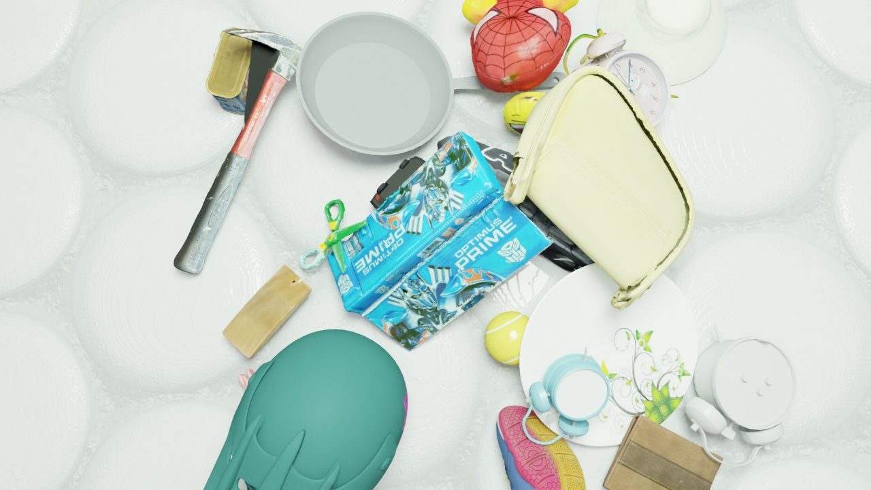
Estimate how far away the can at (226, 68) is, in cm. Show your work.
Opposite edges: (232, 34), (224, 109)
Physical size ≈ 10.1 cm
Size in the image = √((232 − 224)² + (109 − 34)²) = 75 px
Focal length ≈ 620 px
Distance = focal length × physical size / size in the image = 620 × 10.1 / 75 = 83.5 cm
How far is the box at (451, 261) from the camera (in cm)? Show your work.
Opposite edges: (342, 298), (496, 175)
Physical size ≈ 23.0 cm
Size in the image = √((496 − 342)² + (298 − 175)²) = 197 px
Distance = focal length × physical size / size in the image = 620 × 23.0 / 197 = 72.4 cm
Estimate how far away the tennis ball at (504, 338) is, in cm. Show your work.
Opposite edges: (515, 311), (503, 364)
Physical size ≈ 6.6 cm
Size in the image = √((515 − 503)² + (364 − 311)²) = 54 px
Distance = focal length × physical size / size in the image = 620 × 6.6 / 54 = 75.8 cm
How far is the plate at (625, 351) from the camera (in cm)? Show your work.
Opposite edges: (595, 264), (595, 447)
Physical size ≈ 22.2 cm
Size in the image = 447 − 264 = 183 px
Distance = focal length × physical size / size in the image = 620 × 22.2 / 183 = 75.2 cm
